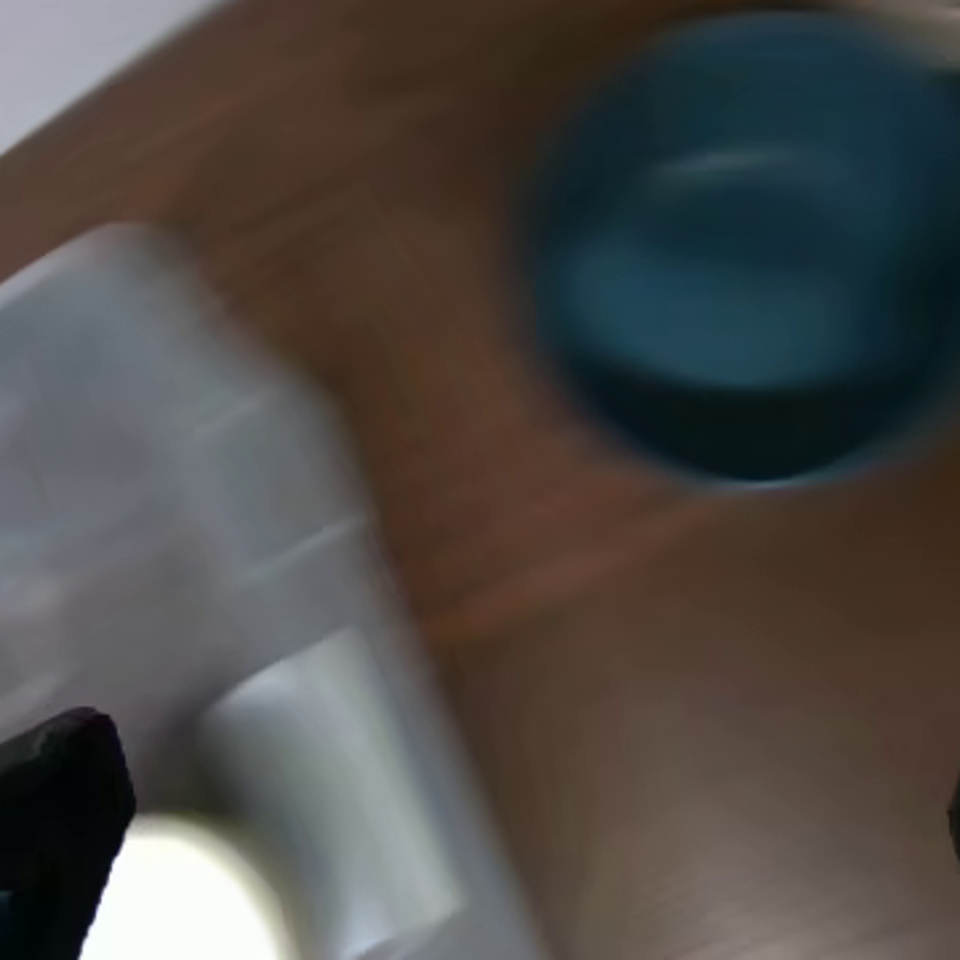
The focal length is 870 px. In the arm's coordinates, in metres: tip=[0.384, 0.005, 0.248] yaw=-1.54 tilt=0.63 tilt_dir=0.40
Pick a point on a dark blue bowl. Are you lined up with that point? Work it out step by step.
Dark blue bowl: at (753, 204)
Going straight down, the gripper lands at: (700, 665)
Error right in the picture ~ 0.027 m
Error up in the picture ~ 0.184 m
Picture right, in the arm's axes = (cos(yaw), sin(yaw)) = (cos(-1.54), sin(-1.54)) = (0.031, -1.000)
Picture up, in the arm's axes = (-sin(yaw), cos(yaw)) = (1.000, 0.031)
Move = error right * picture right + error up * picture up = 0.027 * (0.031, -1.000) + 0.184 * (1.000, 0.031) = (0.185, -0.021) m
New position = tip + move = (0.384, 0.005) + (0.185, -0.021) = (0.569, -0.016) m
Distance to move = sqrt(0.185**2 + (-0.021)**2) = 0.186 m
Lined up (within 0.02 m)? 0.186 >= 0.02, so no
